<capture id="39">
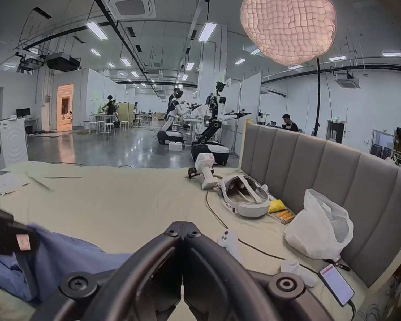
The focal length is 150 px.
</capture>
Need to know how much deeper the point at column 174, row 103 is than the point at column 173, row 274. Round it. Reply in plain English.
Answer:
Taking the point at column 173, row 274 as the reference, the point at column 174, row 103 is farther away by 3.7 metres.
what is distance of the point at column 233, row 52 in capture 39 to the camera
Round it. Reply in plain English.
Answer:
The estimated depth of the point at column 233, row 52 in capture 39 from the camera is 5.6 metres.
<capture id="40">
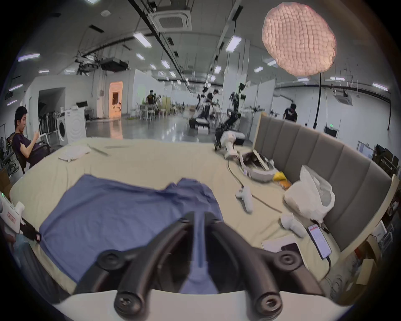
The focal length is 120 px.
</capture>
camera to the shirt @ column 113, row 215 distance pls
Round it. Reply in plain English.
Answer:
The shirt @ column 113, row 215 appears at a camera distance of 0.3 metres.
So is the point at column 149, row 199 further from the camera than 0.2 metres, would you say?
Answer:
Yes
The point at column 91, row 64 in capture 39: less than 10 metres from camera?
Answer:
Yes
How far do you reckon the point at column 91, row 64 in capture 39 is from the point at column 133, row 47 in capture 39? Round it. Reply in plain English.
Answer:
distance from the point at column 91, row 64 in capture 39 to the point at column 133, row 47 in capture 39 is roughly 2.2 metres
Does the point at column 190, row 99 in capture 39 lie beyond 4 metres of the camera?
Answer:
Yes
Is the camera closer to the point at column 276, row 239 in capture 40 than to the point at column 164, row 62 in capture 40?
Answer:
Yes
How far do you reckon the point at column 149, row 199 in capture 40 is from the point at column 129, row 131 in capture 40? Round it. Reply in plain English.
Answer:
Between the point at column 149, row 199 in capture 40 and the point at column 129, row 131 in capture 40, the distance is 3.6 metres.
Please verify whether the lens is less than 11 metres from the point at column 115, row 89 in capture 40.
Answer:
Yes
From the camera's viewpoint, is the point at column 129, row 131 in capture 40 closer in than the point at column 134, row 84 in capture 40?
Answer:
Yes
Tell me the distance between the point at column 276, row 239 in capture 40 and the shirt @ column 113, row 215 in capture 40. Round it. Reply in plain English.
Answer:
Taking depth into account, the point at column 276, row 239 in capture 40 and the shirt @ column 113, row 215 in capture 40 are 0.5 metres apart.
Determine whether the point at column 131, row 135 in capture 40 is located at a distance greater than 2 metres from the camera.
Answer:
Yes
